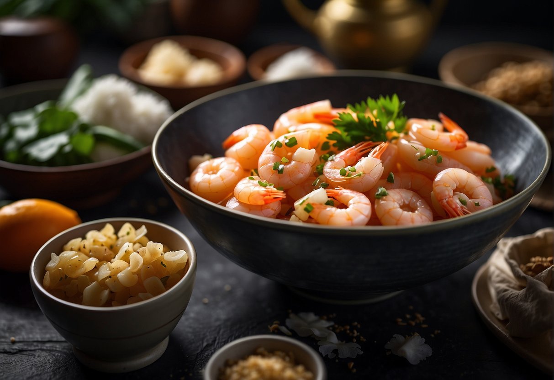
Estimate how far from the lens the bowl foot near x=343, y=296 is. 56.8 cm
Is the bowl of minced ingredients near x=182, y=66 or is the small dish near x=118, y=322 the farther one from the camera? The bowl of minced ingredients
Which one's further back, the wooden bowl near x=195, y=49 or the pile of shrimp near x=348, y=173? The wooden bowl
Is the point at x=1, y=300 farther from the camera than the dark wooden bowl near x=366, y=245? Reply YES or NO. YES
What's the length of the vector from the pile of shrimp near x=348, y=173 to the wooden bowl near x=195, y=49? 46.8 cm
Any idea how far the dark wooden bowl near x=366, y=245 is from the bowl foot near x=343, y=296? 9.2 cm
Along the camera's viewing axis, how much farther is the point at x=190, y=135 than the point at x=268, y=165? 8.2 cm
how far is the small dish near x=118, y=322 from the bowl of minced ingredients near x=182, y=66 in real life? 44.4 cm
